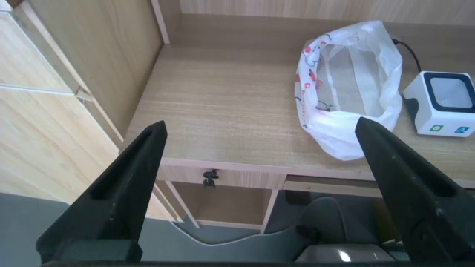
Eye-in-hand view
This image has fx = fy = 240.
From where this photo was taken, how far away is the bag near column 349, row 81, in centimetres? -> about 53.6 cm
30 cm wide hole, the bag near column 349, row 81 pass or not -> yes
